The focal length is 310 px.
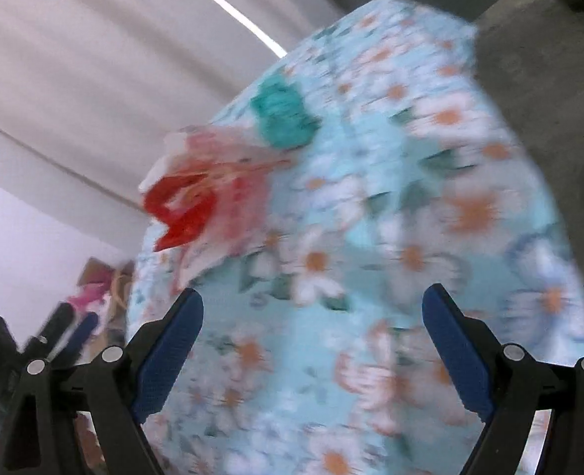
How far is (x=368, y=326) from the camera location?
7.74 inches

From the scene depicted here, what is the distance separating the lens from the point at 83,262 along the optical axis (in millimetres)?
1273

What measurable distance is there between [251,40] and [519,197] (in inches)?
44.12

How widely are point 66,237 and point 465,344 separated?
5.066 feet

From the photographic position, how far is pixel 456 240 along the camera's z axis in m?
0.177

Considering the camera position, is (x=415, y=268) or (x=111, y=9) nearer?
(x=415, y=268)

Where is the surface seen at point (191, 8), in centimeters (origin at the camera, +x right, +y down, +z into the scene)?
(-37.8, -79.9, 82.2)

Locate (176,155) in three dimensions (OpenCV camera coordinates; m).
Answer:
(-0.133, -0.091, 0.324)

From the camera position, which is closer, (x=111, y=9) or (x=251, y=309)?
(x=251, y=309)

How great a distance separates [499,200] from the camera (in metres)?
0.163

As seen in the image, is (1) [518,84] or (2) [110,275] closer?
(1) [518,84]

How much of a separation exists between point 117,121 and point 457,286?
4.701 ft

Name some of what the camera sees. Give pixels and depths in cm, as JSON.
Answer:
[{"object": "cloth", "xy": [364, 305], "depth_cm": 20.5}]

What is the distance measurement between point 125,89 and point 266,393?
1300 mm

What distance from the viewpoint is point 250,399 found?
0.793 ft

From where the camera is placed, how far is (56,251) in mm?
1173

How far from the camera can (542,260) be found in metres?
0.133

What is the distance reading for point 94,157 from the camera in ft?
4.054
